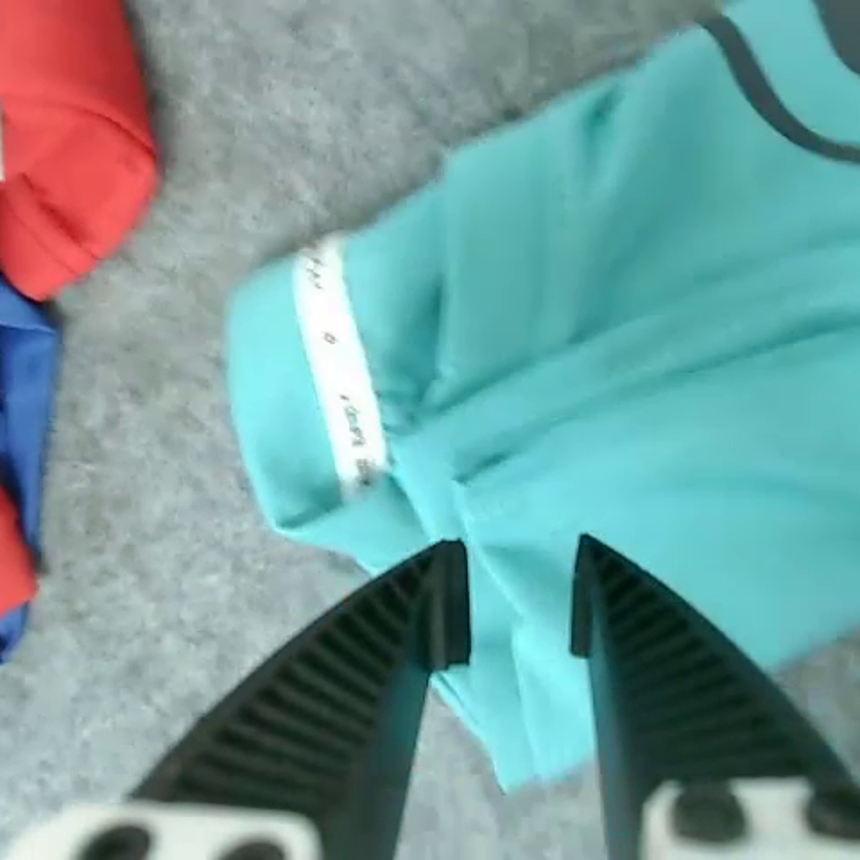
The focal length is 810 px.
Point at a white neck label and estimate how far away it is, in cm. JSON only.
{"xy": [344, 377], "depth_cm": 16.7}
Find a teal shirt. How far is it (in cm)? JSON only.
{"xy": [755, 359], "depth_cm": 16.2}
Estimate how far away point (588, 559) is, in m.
0.12
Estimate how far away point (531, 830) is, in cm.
20.1
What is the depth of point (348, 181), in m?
0.17
